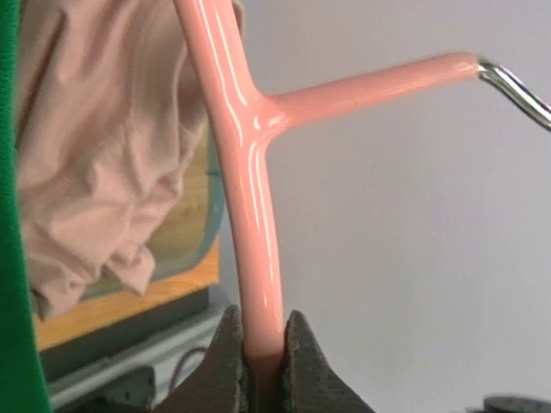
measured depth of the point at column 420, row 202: 74.9 centimetres
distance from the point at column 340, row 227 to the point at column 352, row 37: 21.3 centimetres
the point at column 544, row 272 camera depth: 70.7 centimetres
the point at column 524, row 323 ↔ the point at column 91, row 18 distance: 56.3 centimetres
